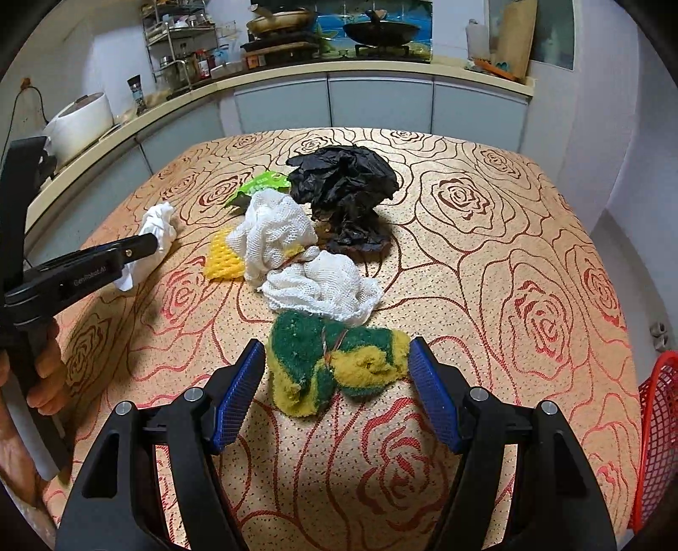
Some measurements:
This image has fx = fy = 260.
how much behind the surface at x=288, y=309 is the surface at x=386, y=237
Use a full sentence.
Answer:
The extra depth of the surface at x=386, y=237 over the surface at x=288, y=309 is 4.5 centimetres.
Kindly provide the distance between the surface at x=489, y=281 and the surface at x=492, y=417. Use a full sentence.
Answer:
The surface at x=492, y=417 lies at a distance from the surface at x=489, y=281 of about 12.1 centimetres.
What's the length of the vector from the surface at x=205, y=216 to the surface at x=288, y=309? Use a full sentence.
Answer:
The distance of the surface at x=205, y=216 from the surface at x=288, y=309 is about 17.4 centimetres.
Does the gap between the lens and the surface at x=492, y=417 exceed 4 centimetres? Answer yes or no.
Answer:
Yes.
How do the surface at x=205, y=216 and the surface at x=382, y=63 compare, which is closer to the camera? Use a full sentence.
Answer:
Of the surface at x=205, y=216 and the surface at x=382, y=63, the lower depth value goes to the surface at x=205, y=216.
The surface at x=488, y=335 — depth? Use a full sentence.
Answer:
The surface at x=488, y=335 appears at a camera distance of 13.3 centimetres.
